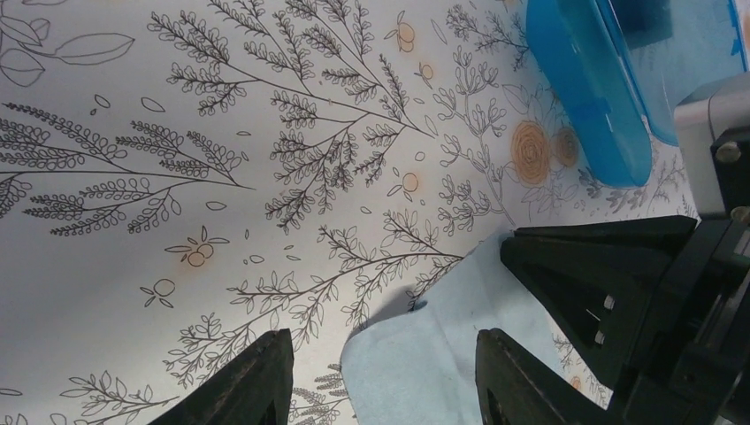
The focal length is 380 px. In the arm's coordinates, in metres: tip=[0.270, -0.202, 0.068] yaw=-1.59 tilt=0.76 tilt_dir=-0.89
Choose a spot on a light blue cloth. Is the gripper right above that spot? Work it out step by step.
Light blue cloth: at (407, 359)
Spot straight below the gripper: (289, 305)
Offset right in the image ≈ 0.057 m
Offset up in the image ≈ -0.032 m
Image right, in the arm's axes = (cos(yaw), sin(yaw)) = (cos(-1.59), sin(-1.59)) = (-0.019, -1.000)
Image up, in the arm's axes = (-sin(yaw), cos(yaw)) = (1.000, -0.019)
Move = offset right × image right + offset up × image up = 0.057 × (-0.019, -1.000) + (-0.032) × (1.000, -0.019) = (-0.033, -0.056) m
New position = tip + move = (0.270, -0.202) + (-0.033, -0.056) = (0.237, -0.258) m
Distance to move = √((-0.033)² + (-0.056)²) = 0.065 m
Lined up (within 0.02 m)? 0.065 ≥ 0.02, so no
